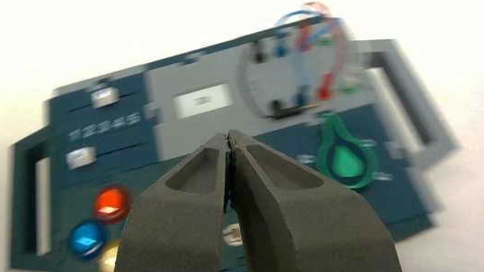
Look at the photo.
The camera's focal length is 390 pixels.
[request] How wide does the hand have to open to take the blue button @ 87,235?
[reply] It's about 2.9 cm across.
